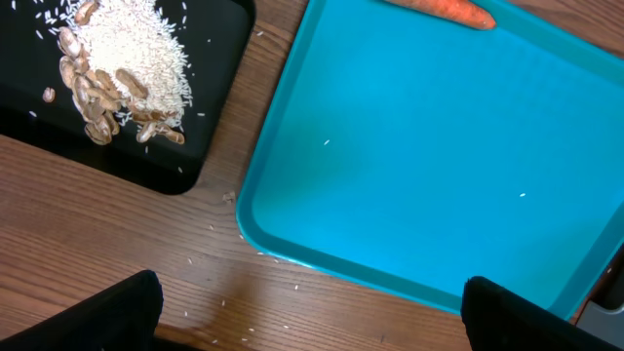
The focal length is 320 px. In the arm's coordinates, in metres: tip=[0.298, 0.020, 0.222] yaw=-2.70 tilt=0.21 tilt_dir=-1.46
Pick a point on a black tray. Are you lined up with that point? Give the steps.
Black tray: pixel (219, 19)
Where the gripper would land: (296, 152)
Gap right in the picture ≈ -0.067 m
Gap up in the picture ≈ 0.119 m
Picture right, in the arm's axes = (cos(yaw), sin(yaw)) = (cos(-2.70), sin(-2.70)) = (-0.904, -0.427)
Picture up, in the arm's axes = (-sin(yaw), cos(yaw)) = (0.427, -0.904)
Move = gap right × picture right + gap up × picture up = -0.067 × (-0.904, -0.427) + 0.119 × (0.427, -0.904) = (0.111, -0.079) m
Goal = tip + move = (0.298, 0.020) + (0.111, -0.079) = (0.409, -0.059) m
Length of the move = √(0.111² + (-0.079)²) = 0.136 m
Lined up (within 0.02 m)? 0.136 ≥ 0.02, so no
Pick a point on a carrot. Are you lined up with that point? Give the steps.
Carrot: pixel (478, 20)
Where the gripper would land: (296, 152)
Gap right in the picture ≈ 0.159 m
Gap up in the picture ≈ 0.122 m
Picture right, in the arm's axes = (cos(yaw), sin(yaw)) = (cos(-2.70), sin(-2.70)) = (-0.904, -0.427)
Picture up, in the arm's axes = (-sin(yaw), cos(yaw)) = (0.427, -0.904)
Move = gap right × picture right + gap up × picture up = 0.159 × (-0.904, -0.427) + 0.122 × (0.427, -0.904) = (-0.092, -0.178) m
Goal = tip + move = (0.298, 0.020) + (-0.092, -0.178) = (0.206, -0.158) m
Length of the move = √((-0.092)² + (-0.178)²) = 0.200 m
Lined up (within 0.02 m)? 0.200 ≥ 0.02, so no
